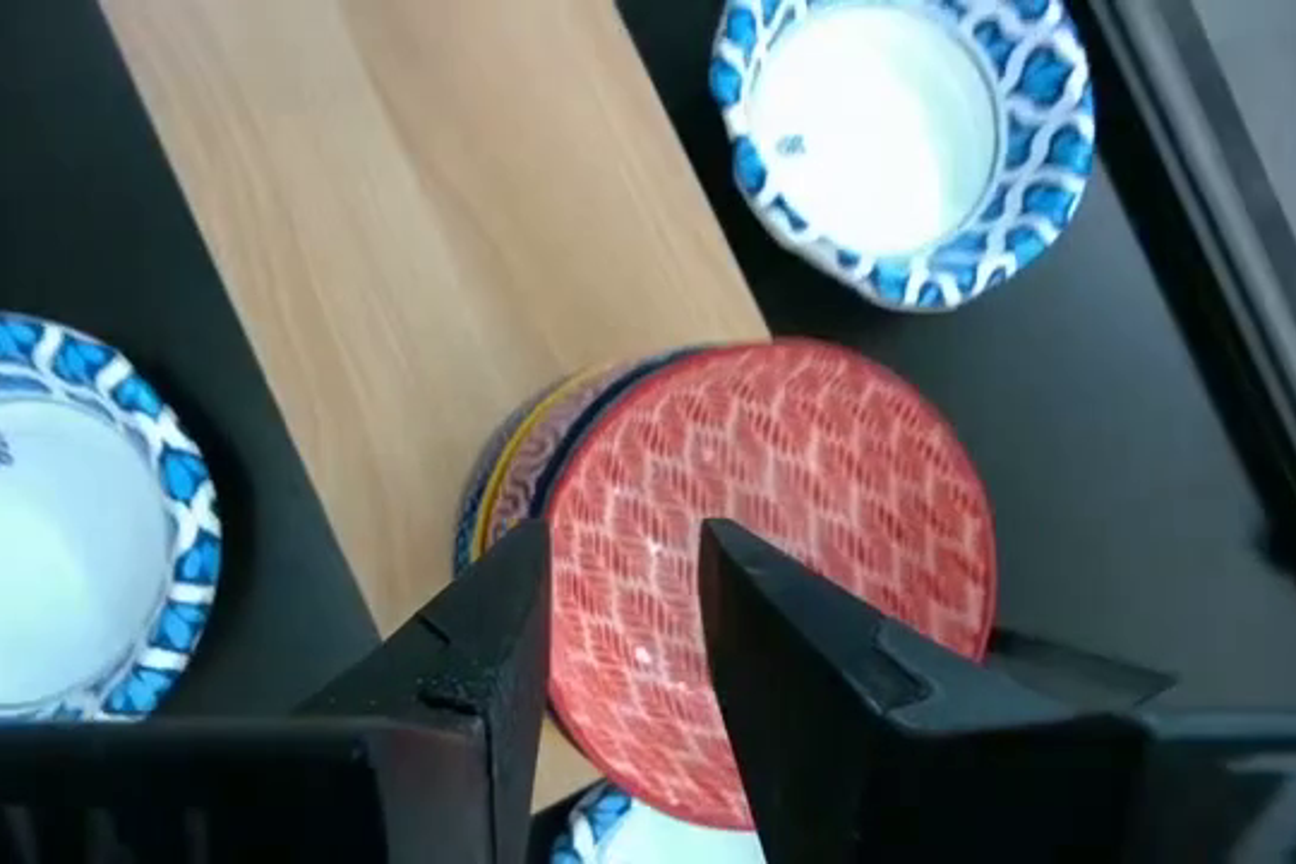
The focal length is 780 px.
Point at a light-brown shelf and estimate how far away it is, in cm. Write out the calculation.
Location: (430, 289)
Endpoints: (242, 316), (671, 123)
Apparent size = sqrt((671 - 242)**2 + (316 - 123)**2) = 470 px
Real size ~ 19.6 cm
Distance = focal length * real size / apparent size = 780 * 19.6 / 470 = 32.5 cm
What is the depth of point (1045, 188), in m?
0.365
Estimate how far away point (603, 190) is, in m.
0.330
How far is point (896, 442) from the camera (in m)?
0.182
